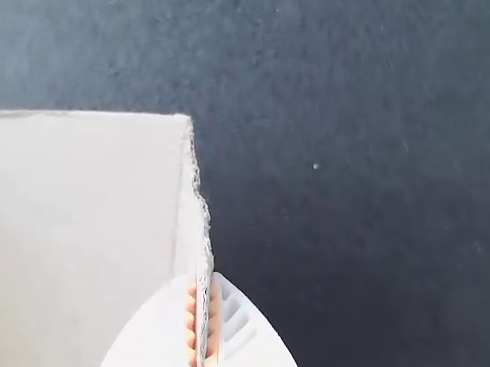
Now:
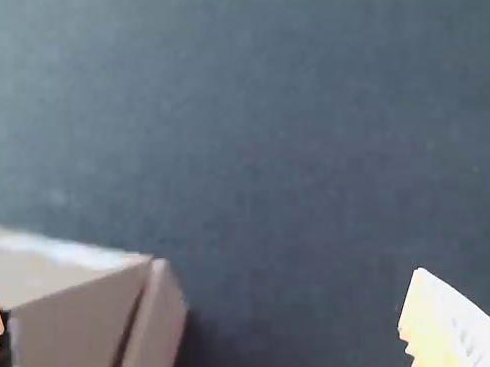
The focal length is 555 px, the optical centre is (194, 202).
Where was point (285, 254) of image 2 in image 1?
[369, 358]
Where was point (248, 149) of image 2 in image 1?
[319, 193]
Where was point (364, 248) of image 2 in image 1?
[472, 347]
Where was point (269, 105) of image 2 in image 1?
[348, 115]
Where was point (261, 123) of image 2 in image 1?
[337, 147]
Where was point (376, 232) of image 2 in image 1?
out of view
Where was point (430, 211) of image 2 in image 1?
out of view
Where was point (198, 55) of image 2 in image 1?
[236, 27]
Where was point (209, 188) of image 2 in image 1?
[265, 258]
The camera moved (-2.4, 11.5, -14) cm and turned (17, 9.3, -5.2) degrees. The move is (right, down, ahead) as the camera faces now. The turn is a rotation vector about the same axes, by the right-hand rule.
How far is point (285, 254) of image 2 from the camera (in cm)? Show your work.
Same point in image 1: (369, 358)
Lens distortion: too large to triangulate
Depth ≈ 35.8 cm
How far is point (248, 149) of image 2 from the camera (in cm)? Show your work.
Same point in image 1: (319, 193)
Lens distortion: small
Corrected for the turn = (319, 193) rotated by (-17, -9.3, 5.2) degrees = (222, 368)
Shift in y = 368 - 149 = 219 px
Pixels from centre = 368 - 202 = 166 px
Depth = (focal length · move down - pixels from centre · move ahead) / shift = (555 · 11.5 - 166 · (-14)) / 219 = (6382.5 - (-2324)) / 219 = 8706.5 / 219 = 39.8 cm
